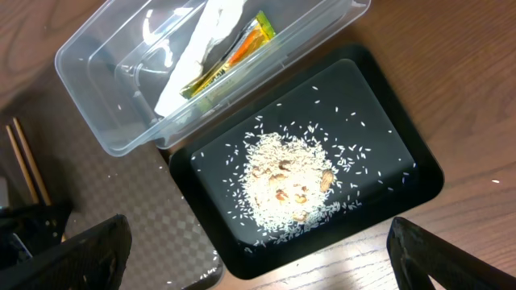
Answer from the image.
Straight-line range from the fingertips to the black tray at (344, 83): 10.2 in.
